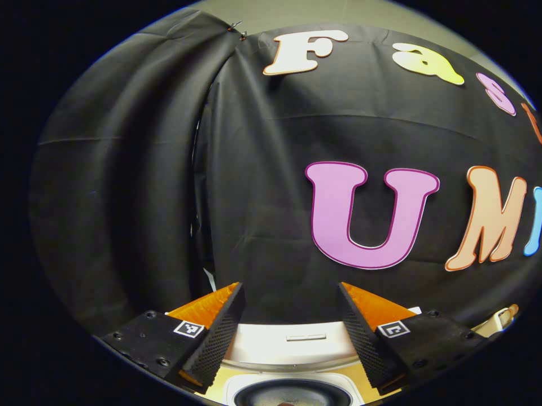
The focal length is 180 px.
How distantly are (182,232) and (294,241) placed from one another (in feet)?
0.901

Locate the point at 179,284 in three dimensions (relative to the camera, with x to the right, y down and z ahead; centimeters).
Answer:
(-24.3, 23.2, 37.7)

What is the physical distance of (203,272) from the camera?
18.36 inches

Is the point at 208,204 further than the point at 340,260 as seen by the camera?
Yes

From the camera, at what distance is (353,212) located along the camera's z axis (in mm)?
368

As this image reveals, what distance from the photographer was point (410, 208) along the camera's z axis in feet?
0.959

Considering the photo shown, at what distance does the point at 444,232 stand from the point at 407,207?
0.123 meters

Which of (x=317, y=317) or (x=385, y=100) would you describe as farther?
(x=317, y=317)

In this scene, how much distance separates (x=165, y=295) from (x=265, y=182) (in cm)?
42.2

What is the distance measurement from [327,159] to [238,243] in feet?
1.036

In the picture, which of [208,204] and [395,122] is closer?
[395,122]

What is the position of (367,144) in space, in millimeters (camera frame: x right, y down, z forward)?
(205, -148, 331)

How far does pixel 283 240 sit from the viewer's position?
0.429 meters

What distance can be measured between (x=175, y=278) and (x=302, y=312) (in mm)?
369

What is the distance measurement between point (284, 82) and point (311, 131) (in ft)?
0.675

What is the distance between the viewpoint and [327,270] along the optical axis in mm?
403

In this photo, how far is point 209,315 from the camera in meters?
0.087

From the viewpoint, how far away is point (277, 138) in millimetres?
427

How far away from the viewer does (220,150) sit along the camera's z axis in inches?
16.82

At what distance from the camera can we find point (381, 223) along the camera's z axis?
0.336 metres

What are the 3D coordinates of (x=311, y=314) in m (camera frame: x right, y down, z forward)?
(0.109, 0.371, 0.425)
